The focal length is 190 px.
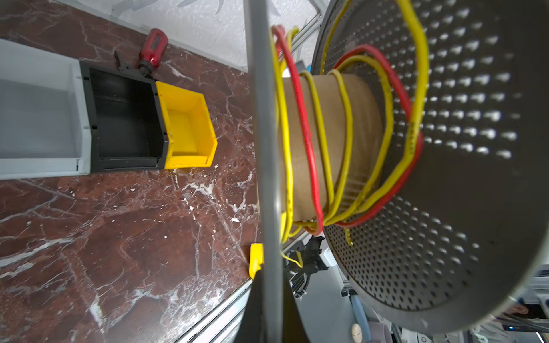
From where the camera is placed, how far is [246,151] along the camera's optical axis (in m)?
0.70

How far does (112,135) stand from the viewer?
1.315ft

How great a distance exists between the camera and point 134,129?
43.7cm

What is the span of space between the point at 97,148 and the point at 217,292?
368mm

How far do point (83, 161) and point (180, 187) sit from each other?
186 millimetres

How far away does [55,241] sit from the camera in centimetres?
29.9

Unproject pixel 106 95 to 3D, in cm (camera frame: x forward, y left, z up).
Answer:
(41.0, 35.7, 15.2)

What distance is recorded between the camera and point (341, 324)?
2.488 ft

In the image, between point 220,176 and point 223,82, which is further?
point 223,82

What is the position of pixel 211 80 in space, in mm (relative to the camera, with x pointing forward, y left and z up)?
(688, 221, 301)

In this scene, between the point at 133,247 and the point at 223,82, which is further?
the point at 223,82

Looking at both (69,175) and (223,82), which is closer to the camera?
(69,175)

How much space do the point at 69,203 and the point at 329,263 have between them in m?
0.58

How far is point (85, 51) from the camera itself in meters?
0.42

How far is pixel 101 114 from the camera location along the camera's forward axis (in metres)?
0.40

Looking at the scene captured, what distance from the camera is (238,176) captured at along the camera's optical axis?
2.059ft

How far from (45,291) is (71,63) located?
336 millimetres
